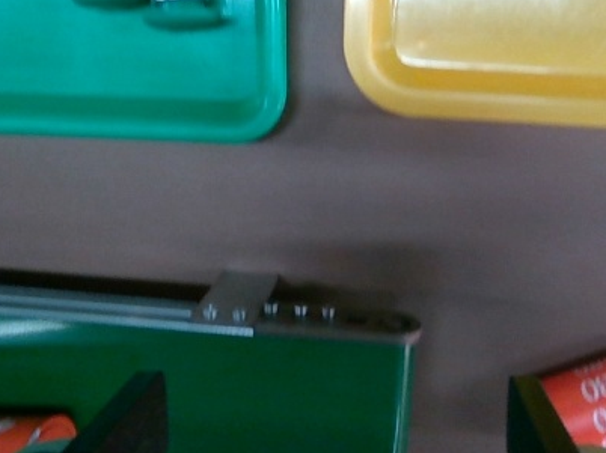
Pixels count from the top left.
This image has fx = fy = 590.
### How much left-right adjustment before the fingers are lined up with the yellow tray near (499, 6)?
Right 0.075 m.

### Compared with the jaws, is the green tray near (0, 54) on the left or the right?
Left.

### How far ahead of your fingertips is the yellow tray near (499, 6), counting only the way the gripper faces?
Approx. 0.162 m.

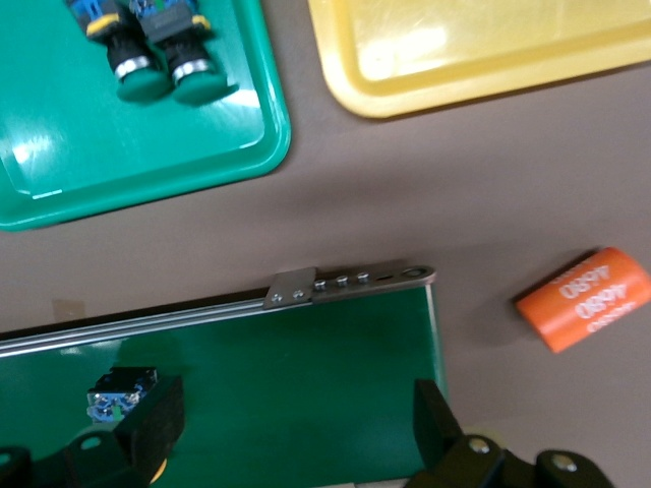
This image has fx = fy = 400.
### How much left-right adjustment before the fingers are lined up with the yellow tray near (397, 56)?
Right 0.060 m.

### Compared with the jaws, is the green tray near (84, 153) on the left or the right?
Left.

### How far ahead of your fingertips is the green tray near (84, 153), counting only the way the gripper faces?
Approx. 0.157 m.

